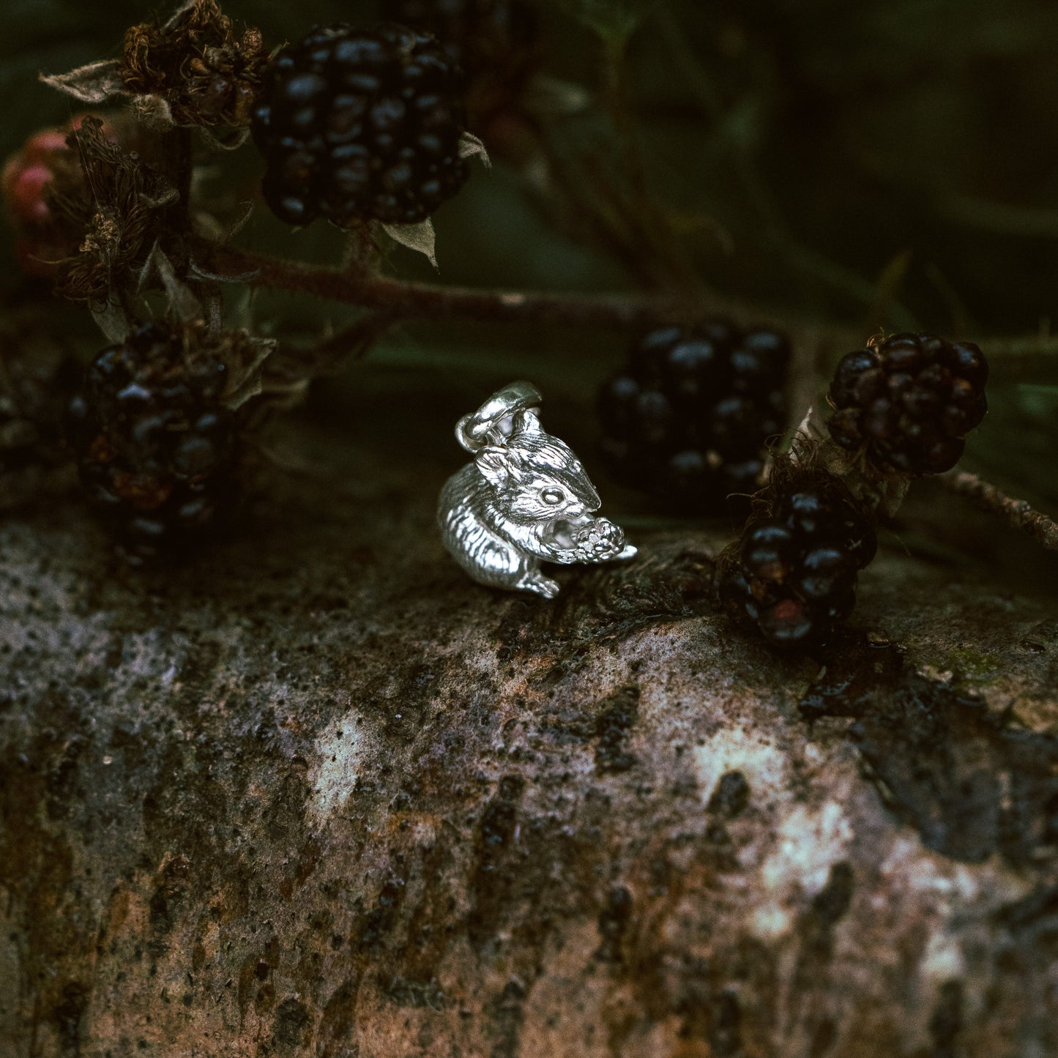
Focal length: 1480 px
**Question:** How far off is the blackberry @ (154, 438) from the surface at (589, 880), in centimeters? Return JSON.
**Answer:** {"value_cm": 5.2}

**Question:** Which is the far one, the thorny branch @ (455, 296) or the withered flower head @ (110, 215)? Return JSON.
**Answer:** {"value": "thorny branch"}

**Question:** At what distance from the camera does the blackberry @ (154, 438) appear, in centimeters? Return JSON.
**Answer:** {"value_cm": 12.6}

